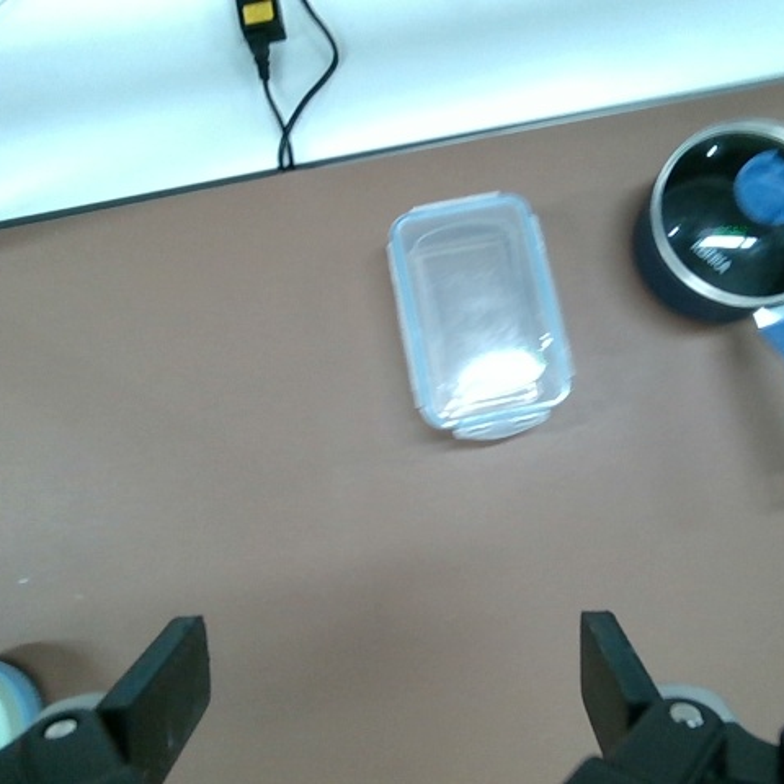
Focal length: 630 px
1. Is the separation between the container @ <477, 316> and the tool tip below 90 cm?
yes
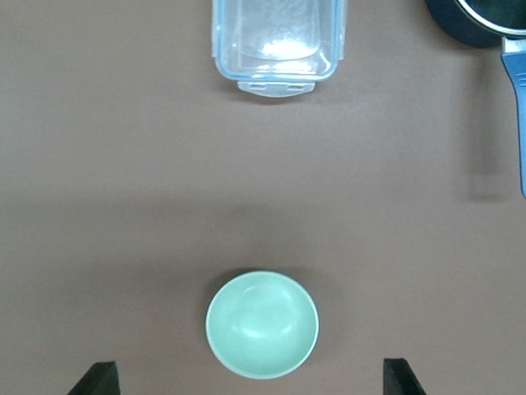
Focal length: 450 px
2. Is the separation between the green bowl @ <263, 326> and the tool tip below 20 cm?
no
